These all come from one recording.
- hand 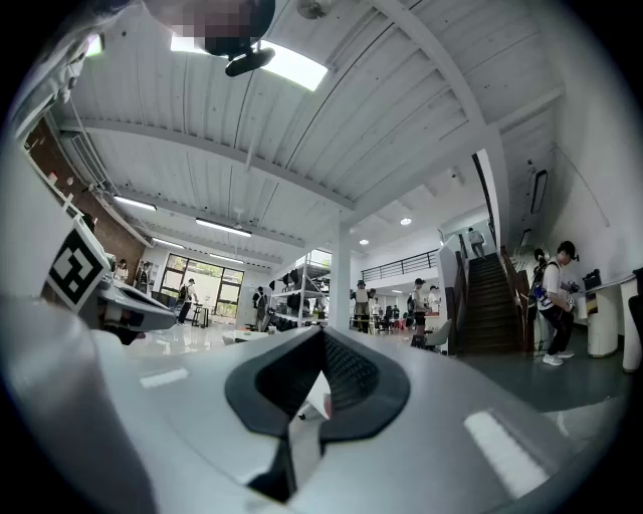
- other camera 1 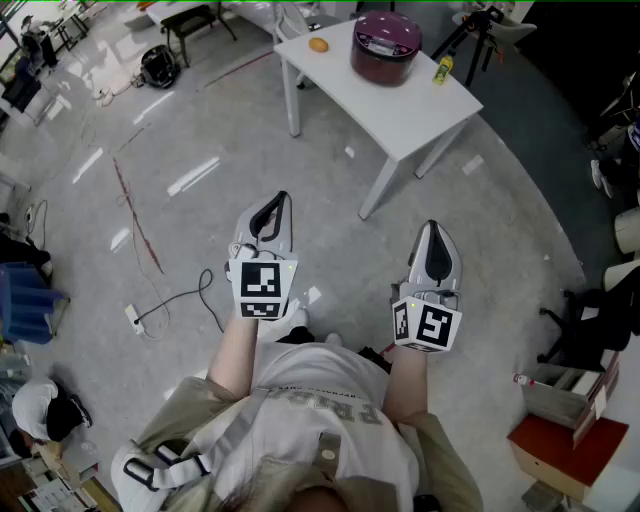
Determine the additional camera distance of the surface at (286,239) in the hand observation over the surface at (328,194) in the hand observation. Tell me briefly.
1.54 m more distance.
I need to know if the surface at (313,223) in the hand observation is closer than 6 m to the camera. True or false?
true
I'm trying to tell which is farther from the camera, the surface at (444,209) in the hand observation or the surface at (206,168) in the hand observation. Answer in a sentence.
The surface at (444,209) in the hand observation lies farther out.
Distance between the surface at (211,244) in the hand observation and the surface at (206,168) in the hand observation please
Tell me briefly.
3.25 m or so.
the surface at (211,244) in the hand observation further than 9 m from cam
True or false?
false
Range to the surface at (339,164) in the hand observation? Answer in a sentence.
I'd say 1.74 m.
